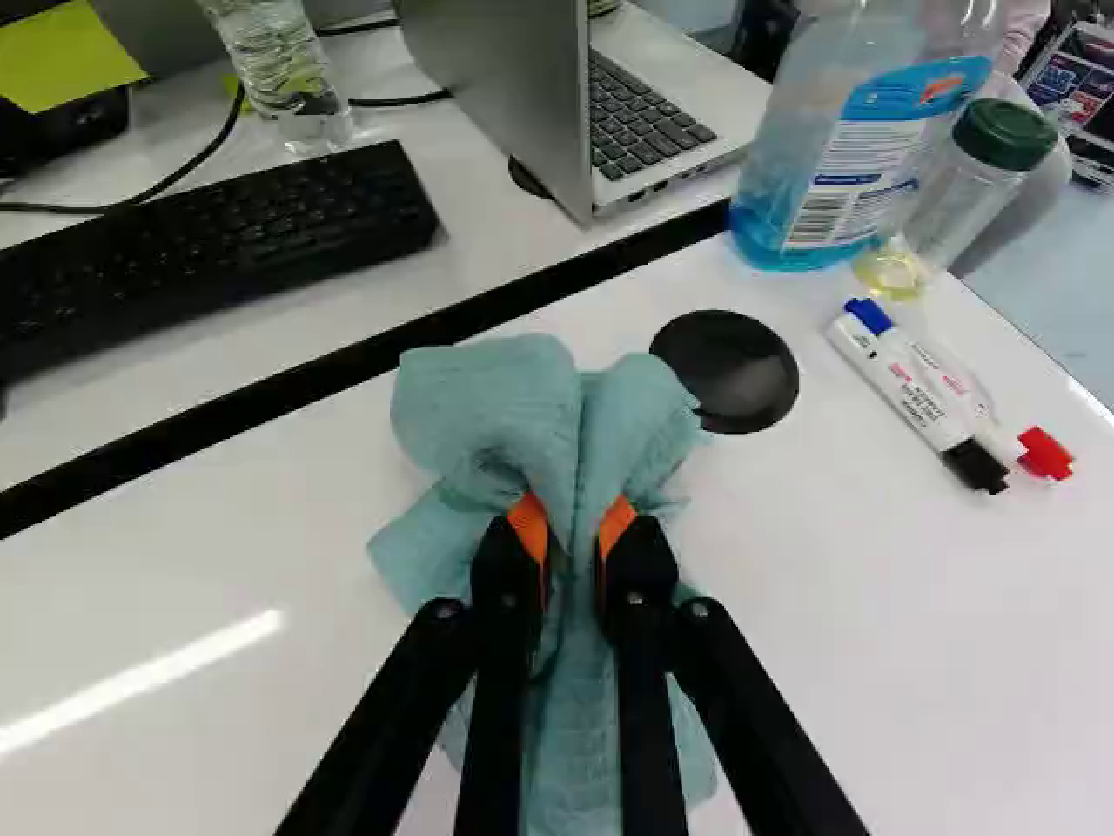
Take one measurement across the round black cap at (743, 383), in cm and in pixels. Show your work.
True size: about 8.6 cm
Opposite edges: (693, 312), (771, 423)
Size in pixels = sqrt((771 - 693)^2 + (423 - 312)^2) = 136 px
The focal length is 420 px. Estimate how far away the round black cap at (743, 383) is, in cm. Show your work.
Distance from the camera = focal length * true size / size in pixels = 420 * 8.6 / 136 = 26.6 cm
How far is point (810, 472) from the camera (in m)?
0.222
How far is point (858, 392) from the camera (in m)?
0.243
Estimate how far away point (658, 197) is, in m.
0.312
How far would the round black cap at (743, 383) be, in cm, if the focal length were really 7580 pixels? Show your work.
Distance from the camera = focal length * true size / size in pixels = 7580 * 8.6 / 136 = 479.3 cm
